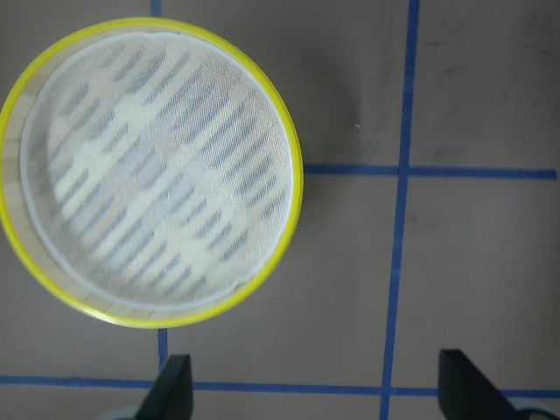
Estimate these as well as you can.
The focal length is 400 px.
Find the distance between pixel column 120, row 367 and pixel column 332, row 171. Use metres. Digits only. 0.315
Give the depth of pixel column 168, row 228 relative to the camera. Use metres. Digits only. 0.324
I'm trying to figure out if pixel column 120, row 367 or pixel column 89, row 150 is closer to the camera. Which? pixel column 89, row 150
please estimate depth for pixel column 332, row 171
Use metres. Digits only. 0.402
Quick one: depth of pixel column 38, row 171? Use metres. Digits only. 0.312
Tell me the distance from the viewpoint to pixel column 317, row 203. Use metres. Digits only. 0.408
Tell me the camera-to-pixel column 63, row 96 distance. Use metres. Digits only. 0.302
